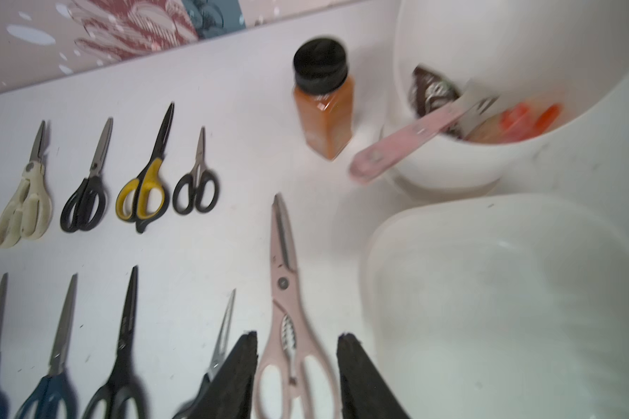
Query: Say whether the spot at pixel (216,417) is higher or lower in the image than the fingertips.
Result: lower
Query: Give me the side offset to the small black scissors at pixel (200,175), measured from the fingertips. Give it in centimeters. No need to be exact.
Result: 12 cm left
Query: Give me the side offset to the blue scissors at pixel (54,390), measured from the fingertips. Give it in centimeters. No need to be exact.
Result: 24 cm left
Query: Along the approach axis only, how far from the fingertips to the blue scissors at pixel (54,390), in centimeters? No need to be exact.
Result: 7 cm
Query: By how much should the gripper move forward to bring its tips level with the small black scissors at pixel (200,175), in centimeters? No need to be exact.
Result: 22 cm
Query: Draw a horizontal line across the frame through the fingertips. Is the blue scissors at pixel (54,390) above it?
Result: no
